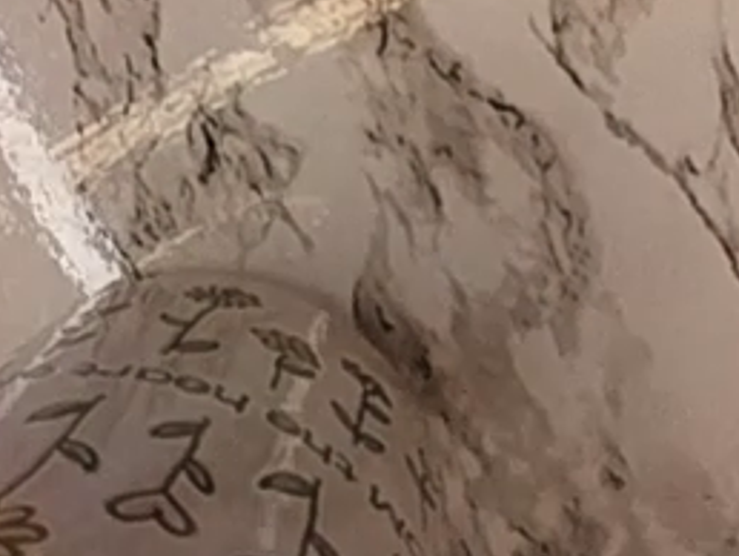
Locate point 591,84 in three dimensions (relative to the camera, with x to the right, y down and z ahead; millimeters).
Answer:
(38, -34, 167)

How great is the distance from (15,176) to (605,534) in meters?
0.131

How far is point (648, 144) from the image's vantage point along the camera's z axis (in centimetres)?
16.9

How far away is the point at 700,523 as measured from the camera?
0.600ft

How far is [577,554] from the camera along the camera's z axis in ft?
0.608

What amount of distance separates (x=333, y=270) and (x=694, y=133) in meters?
0.069

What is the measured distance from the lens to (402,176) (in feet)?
0.564

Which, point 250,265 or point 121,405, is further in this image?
point 250,265

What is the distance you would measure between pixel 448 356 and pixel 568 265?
2.7 cm

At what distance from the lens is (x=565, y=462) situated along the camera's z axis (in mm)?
181

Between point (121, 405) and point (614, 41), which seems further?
point (614, 41)

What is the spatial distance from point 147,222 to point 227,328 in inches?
1.51

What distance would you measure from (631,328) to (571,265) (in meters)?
0.016

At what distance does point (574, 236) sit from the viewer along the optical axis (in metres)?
0.173

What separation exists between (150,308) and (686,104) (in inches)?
3.86

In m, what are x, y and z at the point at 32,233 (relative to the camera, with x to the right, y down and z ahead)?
(-0.063, -0.009, 0.177)

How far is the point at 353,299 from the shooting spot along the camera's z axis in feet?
0.578

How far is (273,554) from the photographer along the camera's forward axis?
89mm

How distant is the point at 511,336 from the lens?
0.177m

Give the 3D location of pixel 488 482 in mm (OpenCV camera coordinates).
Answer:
(22, 39, 183)
